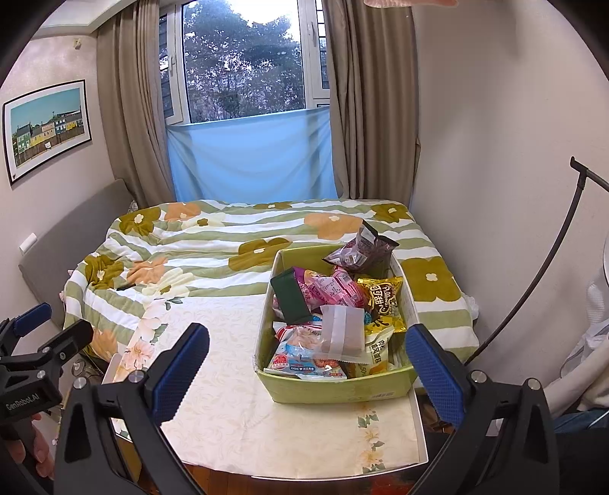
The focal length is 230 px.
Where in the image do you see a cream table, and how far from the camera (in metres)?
[236, 381], 0.400 metres

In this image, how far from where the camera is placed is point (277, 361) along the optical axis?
315 mm

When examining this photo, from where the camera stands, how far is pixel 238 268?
969 millimetres

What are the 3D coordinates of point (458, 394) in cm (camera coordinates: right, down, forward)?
(5.6, 4.9, 6.1)

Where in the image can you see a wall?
(495, 152)

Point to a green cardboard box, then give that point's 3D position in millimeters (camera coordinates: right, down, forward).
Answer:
[335, 390], at (43, 188, 298)

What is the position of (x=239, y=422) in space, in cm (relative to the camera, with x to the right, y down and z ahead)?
(-11.8, 28.9, 33.0)

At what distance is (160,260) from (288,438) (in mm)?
1109

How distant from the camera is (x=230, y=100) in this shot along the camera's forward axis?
4.219 feet

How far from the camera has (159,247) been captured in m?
1.153

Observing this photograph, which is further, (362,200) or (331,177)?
(331,177)

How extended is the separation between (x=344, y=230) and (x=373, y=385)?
894 millimetres

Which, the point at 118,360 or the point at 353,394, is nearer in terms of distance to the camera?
the point at 353,394

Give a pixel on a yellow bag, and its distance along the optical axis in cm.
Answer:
(383, 301), 37.8 cm

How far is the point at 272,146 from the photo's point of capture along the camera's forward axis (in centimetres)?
149.3

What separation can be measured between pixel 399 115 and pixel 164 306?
61.92 inches

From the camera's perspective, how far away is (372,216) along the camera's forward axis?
4.096ft

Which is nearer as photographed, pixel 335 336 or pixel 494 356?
pixel 335 336

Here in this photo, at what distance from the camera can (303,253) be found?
1.742 ft

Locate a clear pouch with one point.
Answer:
[343,333]

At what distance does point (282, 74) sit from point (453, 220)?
1.385 meters

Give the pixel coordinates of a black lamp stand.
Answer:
(553, 250)

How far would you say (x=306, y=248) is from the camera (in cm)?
52.8
